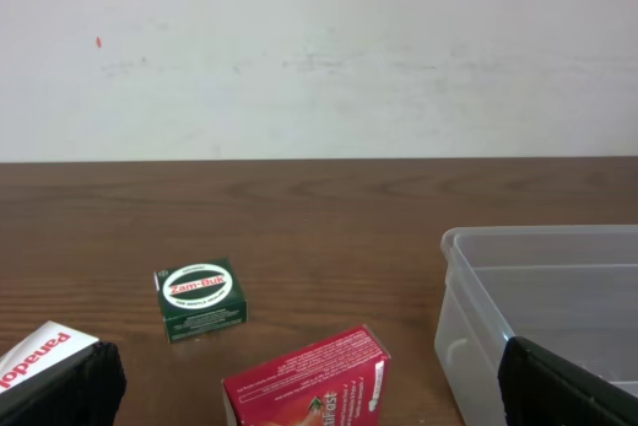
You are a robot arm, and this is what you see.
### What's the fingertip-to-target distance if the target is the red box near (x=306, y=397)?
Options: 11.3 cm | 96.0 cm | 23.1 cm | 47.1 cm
11.3 cm

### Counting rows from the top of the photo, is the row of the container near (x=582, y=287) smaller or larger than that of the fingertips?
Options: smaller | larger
smaller

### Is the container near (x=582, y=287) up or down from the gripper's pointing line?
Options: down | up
down

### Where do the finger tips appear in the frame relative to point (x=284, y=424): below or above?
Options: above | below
above

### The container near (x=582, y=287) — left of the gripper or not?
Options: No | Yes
No

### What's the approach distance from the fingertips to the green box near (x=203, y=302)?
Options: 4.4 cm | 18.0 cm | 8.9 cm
18.0 cm

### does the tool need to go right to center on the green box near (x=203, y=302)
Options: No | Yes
No

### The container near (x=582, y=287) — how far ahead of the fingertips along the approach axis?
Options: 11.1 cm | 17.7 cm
17.7 cm

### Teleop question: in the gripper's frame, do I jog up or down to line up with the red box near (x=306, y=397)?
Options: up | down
down

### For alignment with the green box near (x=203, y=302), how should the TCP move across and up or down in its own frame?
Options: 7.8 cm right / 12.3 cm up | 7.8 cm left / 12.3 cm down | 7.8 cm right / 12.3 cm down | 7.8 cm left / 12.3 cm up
7.8 cm left / 12.3 cm down

